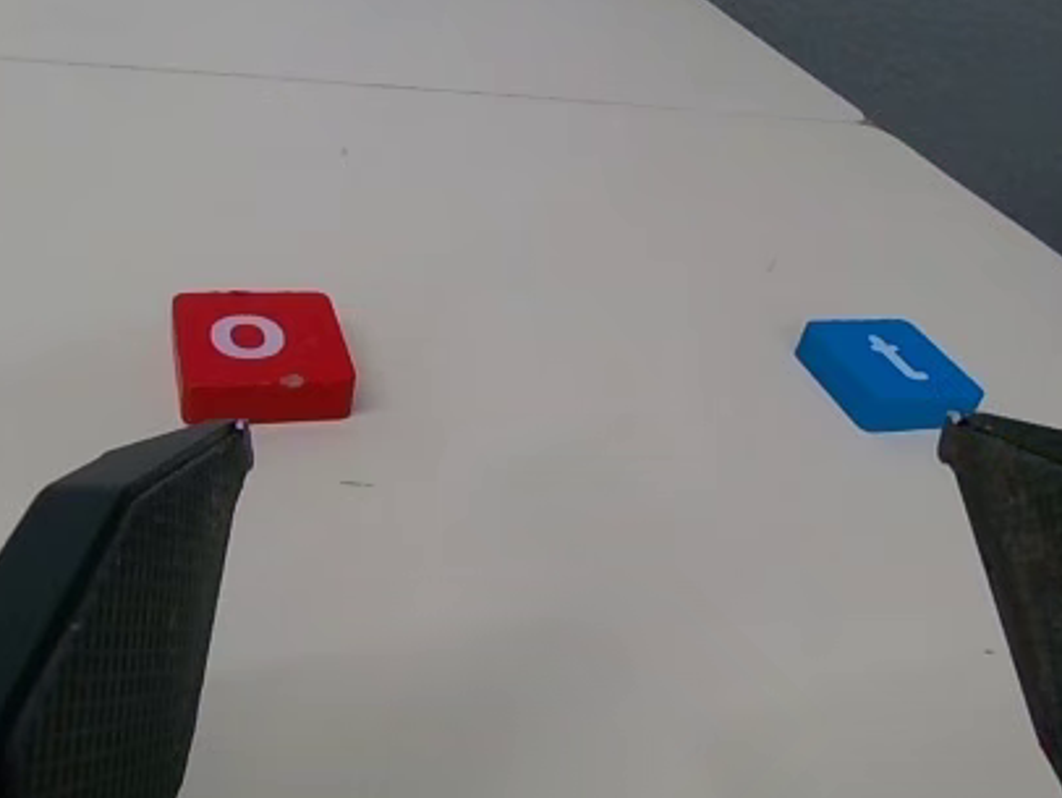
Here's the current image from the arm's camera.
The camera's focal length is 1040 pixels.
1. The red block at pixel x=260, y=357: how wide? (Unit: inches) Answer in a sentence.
The red block at pixel x=260, y=357 is roughly 1.3in across.
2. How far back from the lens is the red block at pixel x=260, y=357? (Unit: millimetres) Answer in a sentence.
The distance between the lens and the red block at pixel x=260, y=357 is 204mm.
